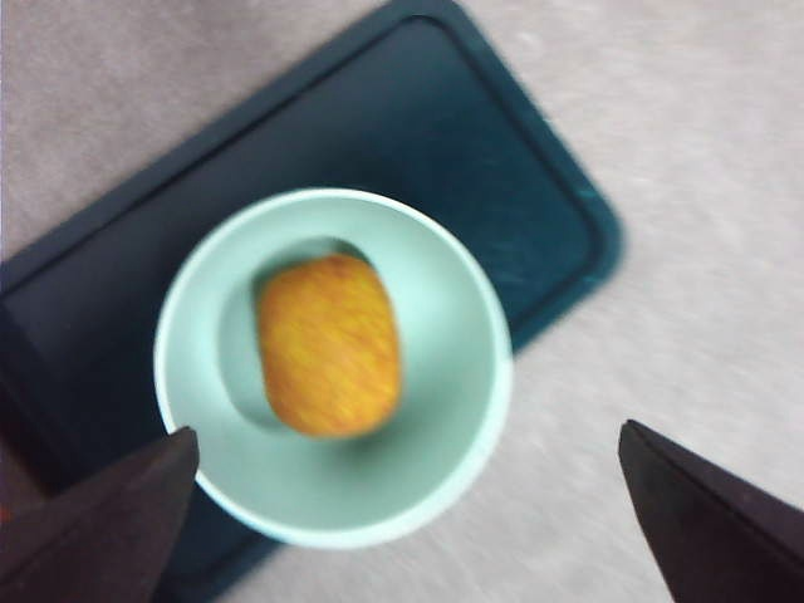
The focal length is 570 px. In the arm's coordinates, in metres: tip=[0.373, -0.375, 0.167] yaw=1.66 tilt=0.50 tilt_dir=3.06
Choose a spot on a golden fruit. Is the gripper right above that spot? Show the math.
Golden fruit: pixel (329, 343)
Going straight down, the gripper lands at: (391, 413)
Offset right in the picture ≈ -0.023 m
Offset up in the picture ≈ 0.026 m
Picture right, in the arm's axes = (cos(yaw), sin(yaw)) = (cos(1.66), sin(1.66)) = (-0.089, 0.996)
Picture up, in the arm's axes = (-sin(yaw), cos(yaw)) = (-0.996, -0.089)
Move = offset right × picture right + offset up × picture up = -0.023 × (-0.089, 0.996) + 0.026 × (-0.996, -0.089) = (-0.024, -0.025) m
Target = tip + move = (0.373, -0.375) + (-0.024, -0.025) = (0.349, -0.400) m
Distance to move = √((-0.024)² + (-0.025)²) = 0.035 m
Lined up (within 0.02 m)? 0.035 ≥ 0.02, so no
